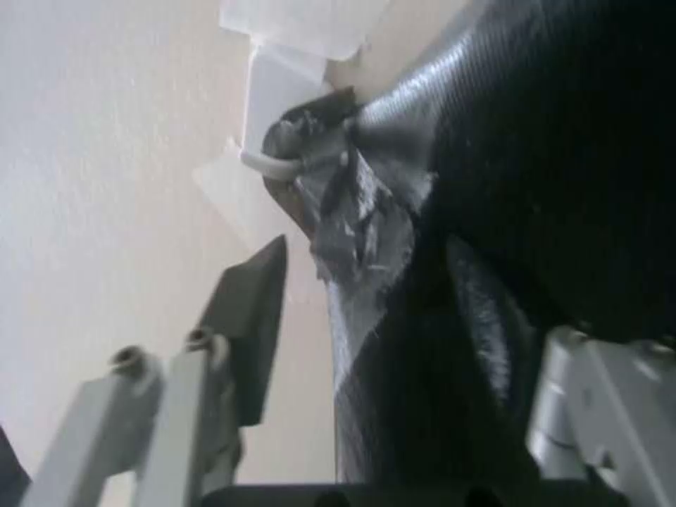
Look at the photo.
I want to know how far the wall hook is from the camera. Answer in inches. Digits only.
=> 5.1
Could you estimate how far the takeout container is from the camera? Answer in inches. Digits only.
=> can't see any takeout container
